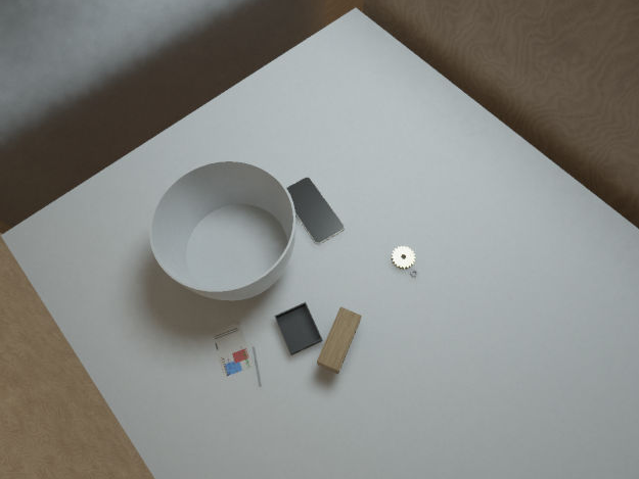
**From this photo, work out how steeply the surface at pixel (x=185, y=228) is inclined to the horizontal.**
75 deg

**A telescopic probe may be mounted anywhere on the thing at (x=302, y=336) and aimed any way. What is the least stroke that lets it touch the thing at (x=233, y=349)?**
65 mm

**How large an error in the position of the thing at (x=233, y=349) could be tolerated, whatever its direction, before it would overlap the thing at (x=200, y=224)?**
41 mm

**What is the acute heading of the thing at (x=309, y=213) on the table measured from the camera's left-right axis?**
58 deg

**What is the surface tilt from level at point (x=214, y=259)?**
0 deg

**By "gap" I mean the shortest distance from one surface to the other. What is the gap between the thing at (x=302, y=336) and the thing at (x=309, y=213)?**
123 mm

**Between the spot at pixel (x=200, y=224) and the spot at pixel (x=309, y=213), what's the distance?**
221 mm

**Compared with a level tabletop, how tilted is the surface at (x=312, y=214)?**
0 deg

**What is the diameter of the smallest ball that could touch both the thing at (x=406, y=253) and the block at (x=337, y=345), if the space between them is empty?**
130 mm

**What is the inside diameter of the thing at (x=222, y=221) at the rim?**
242 mm

